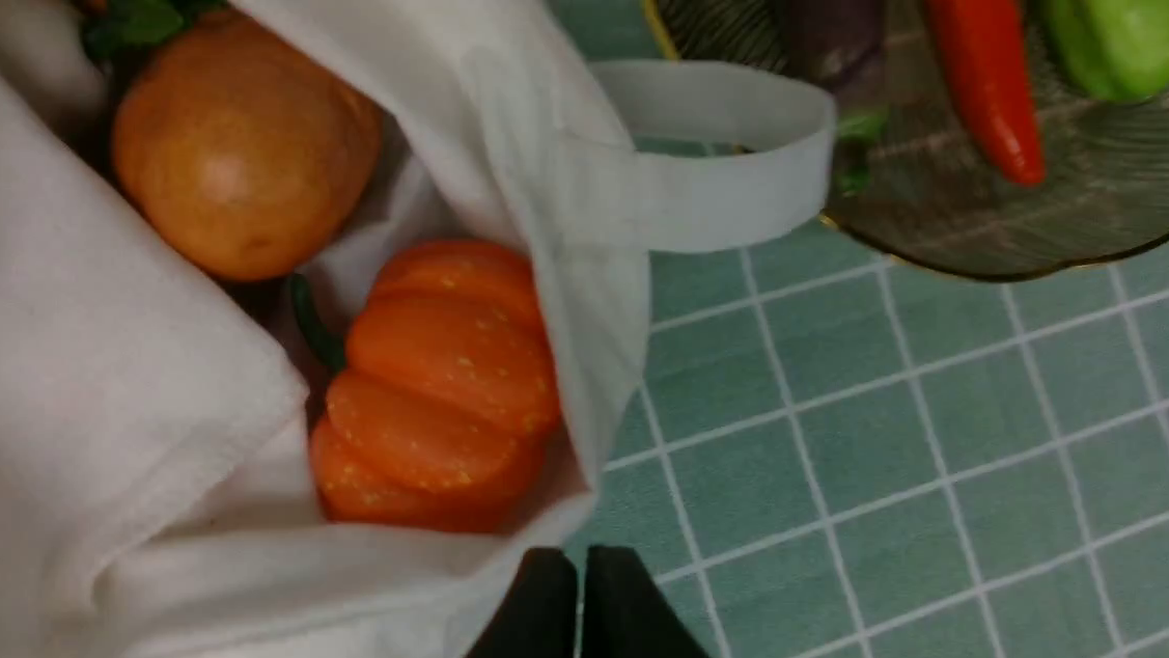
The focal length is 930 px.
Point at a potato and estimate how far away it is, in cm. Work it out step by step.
Pixel: (242, 145)
Endpoints: (172, 247), (307, 57)
Apparent span = √((307 − 172)² + (247 − 57)²) = 233 px
True span ≈ 5.4 cm
Depth = focal length × true span ÷ apparent span = 930 × 5.4 ÷ 233 = 21.6 cm
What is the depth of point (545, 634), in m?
0.092
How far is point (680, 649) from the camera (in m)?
0.090
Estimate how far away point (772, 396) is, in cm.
32.5
